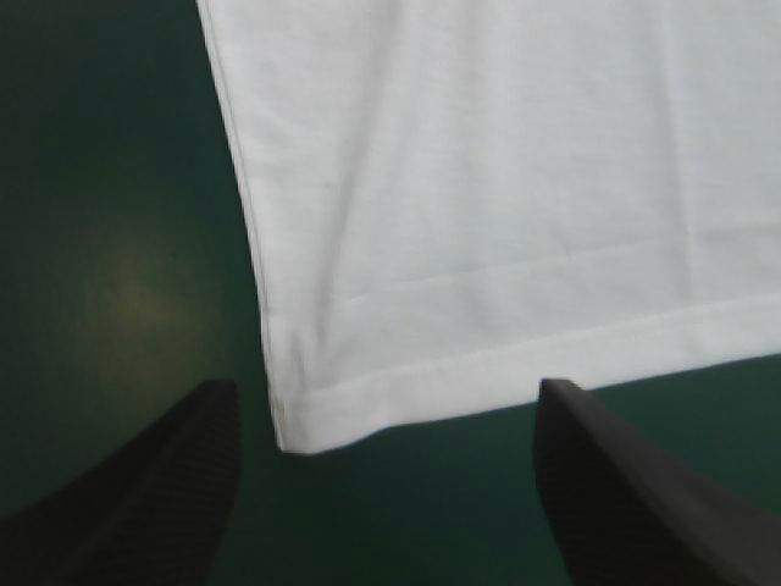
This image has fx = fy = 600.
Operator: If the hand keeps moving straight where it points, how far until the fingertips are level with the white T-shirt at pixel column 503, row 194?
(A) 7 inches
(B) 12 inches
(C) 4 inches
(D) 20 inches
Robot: (C) 4 inches
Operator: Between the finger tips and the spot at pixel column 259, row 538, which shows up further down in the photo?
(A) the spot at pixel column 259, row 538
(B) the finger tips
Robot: (A) the spot at pixel column 259, row 538
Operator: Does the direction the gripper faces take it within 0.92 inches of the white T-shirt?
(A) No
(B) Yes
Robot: (A) No
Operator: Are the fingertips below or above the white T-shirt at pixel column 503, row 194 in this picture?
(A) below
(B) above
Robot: (A) below
